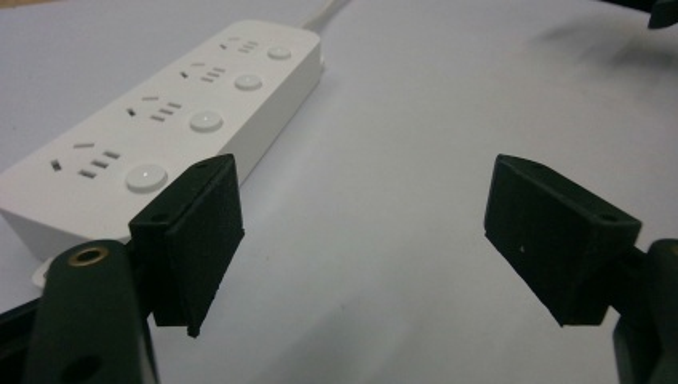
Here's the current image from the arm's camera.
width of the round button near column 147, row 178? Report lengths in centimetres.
around 1.4 cm
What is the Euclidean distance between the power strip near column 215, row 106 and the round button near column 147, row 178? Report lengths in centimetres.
around 5.8 cm
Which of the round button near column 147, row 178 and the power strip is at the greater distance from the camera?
the power strip
